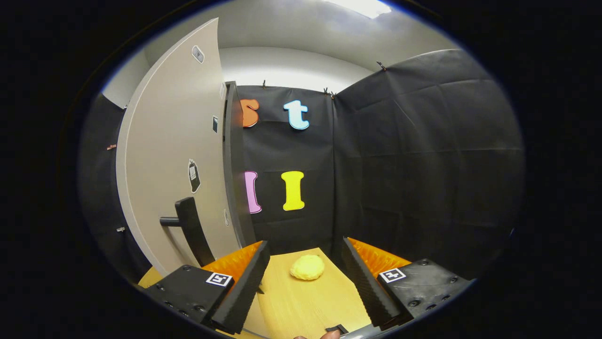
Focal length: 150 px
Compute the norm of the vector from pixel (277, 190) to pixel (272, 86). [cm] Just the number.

91.6

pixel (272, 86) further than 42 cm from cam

yep

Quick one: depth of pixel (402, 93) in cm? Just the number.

55.8

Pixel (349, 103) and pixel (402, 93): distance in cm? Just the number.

46.6

